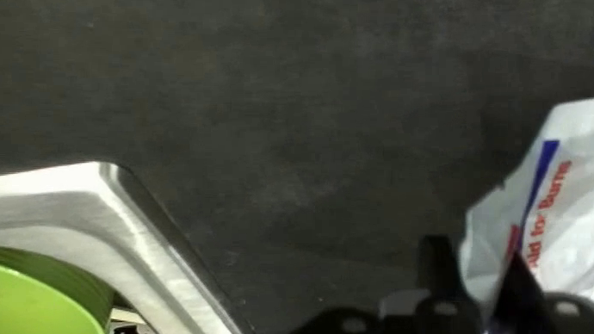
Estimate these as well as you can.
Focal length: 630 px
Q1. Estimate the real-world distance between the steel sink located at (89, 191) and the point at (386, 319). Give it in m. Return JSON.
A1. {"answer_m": 0.133}

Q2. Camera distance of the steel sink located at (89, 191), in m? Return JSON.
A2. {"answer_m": 0.224}

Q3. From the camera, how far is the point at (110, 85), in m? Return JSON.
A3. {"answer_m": 0.198}

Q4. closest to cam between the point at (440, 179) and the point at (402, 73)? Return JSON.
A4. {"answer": "point at (402, 73)"}

